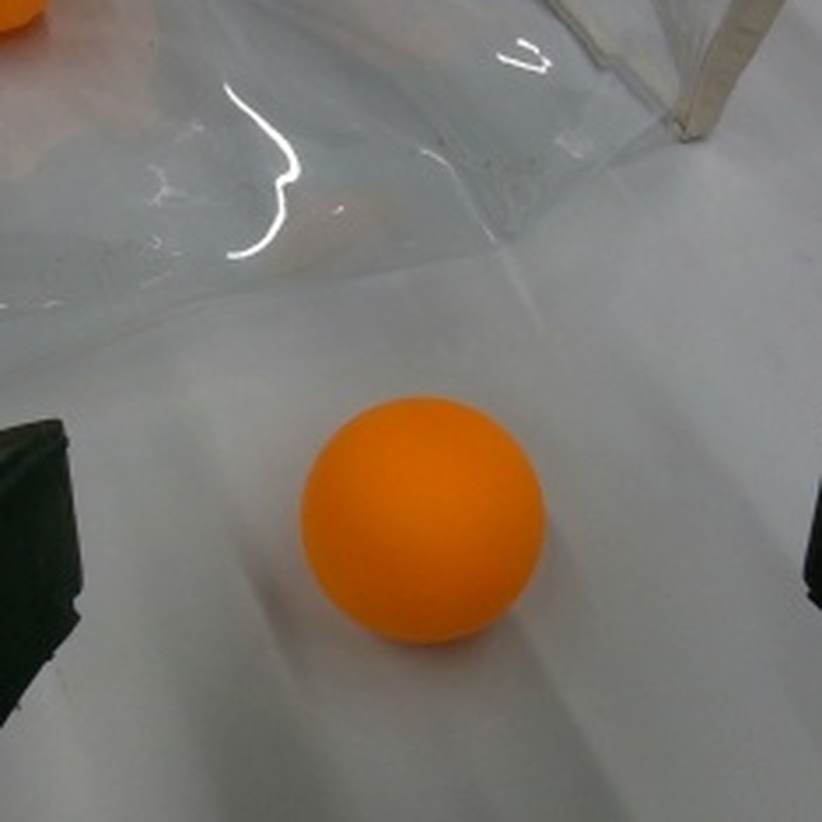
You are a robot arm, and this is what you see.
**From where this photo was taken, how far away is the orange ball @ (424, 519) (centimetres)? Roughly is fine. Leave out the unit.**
11

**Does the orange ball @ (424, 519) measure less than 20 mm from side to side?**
No

